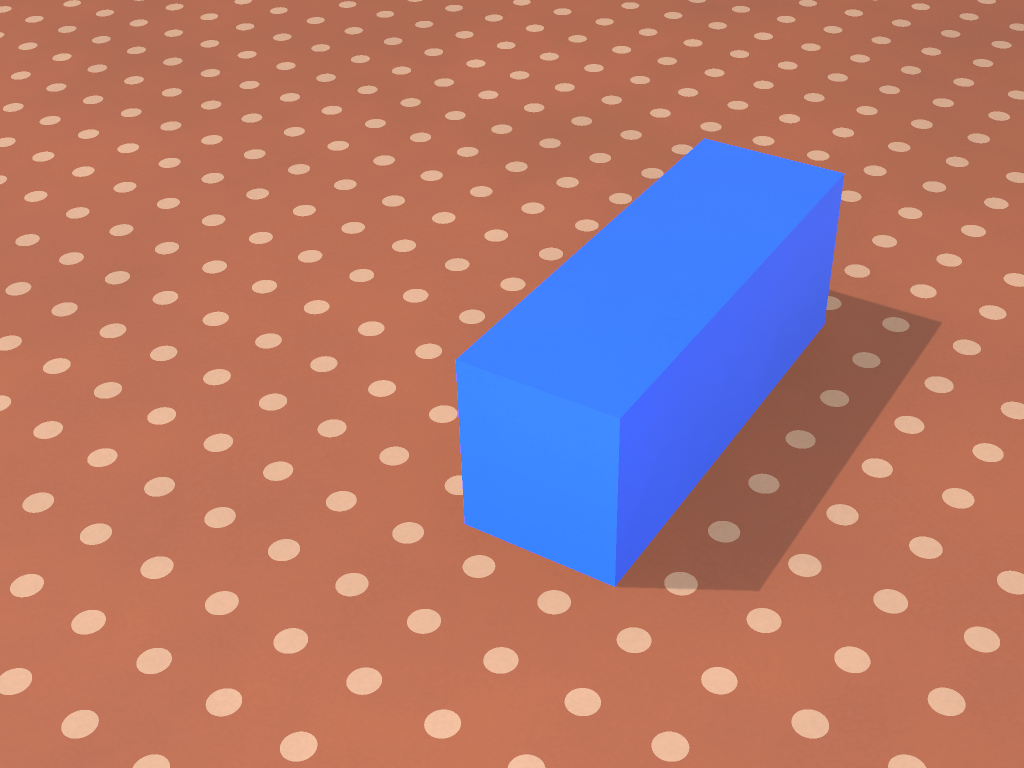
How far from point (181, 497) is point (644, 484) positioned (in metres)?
0.09

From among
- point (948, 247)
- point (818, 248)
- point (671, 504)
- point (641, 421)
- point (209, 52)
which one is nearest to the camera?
point (641, 421)

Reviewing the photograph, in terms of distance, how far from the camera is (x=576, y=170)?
35.6cm

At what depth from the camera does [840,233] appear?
329 mm

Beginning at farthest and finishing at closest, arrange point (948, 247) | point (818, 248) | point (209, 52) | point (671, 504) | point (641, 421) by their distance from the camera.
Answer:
1. point (209, 52)
2. point (948, 247)
3. point (818, 248)
4. point (671, 504)
5. point (641, 421)

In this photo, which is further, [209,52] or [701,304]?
[209,52]

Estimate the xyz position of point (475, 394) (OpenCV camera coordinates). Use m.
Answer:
(-0.006, 0.002, 0.231)

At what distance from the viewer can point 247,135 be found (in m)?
0.38

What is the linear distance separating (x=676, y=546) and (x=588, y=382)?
3.9 cm

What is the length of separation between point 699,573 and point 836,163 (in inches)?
6.10

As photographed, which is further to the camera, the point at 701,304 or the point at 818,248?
the point at 818,248

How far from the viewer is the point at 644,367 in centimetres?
22.6

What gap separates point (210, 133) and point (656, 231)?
16.4 centimetres

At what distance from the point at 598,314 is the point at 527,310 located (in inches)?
0.48

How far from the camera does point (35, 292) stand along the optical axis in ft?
1.03

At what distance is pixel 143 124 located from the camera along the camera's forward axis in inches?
15.08

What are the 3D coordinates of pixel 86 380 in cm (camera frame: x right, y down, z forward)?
(-8.7, -0.1, 28.8)

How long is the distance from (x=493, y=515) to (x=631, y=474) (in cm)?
3.0

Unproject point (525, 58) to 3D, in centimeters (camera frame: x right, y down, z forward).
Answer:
(0.4, -9.6, 41.3)

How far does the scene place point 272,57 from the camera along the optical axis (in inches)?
16.43

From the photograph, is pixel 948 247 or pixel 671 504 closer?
pixel 671 504

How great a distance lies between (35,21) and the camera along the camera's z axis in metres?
0.44

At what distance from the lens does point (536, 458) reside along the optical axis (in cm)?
23.1
